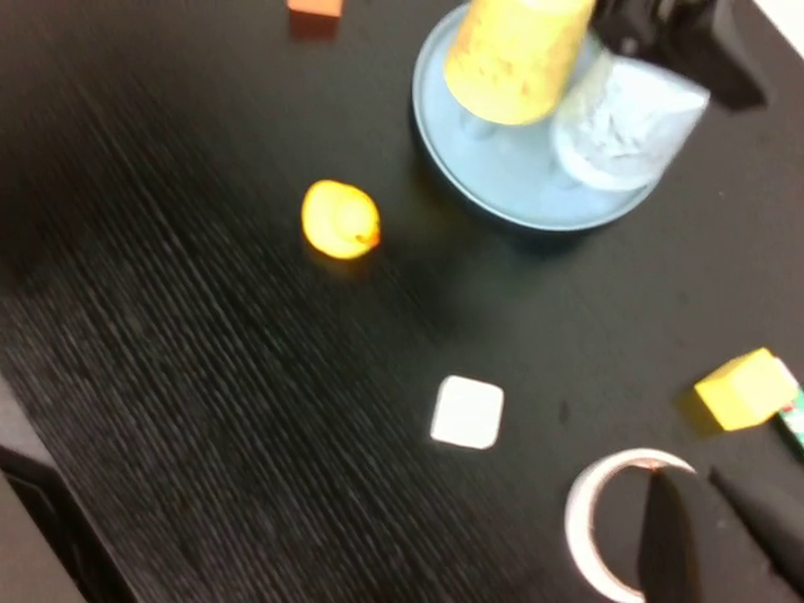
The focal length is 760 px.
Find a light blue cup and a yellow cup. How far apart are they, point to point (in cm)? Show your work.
Light blue cup: pixel (622, 119), depth ≈ 44.4 cm
Yellow cup: pixel (515, 50), depth ≈ 44.3 cm
Offset in the image plane ≈ 7.4 cm
Depth offset = 44.4 − 44.3 = 0.1 cm
Total distance = √(offset in the image plane² + depth offset²) = √(7.4² + 0.1²) = 7.4 cm
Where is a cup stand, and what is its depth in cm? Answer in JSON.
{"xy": [503, 176], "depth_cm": 55.3}
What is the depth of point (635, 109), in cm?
43.4
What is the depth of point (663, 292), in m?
0.549
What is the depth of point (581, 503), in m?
0.465
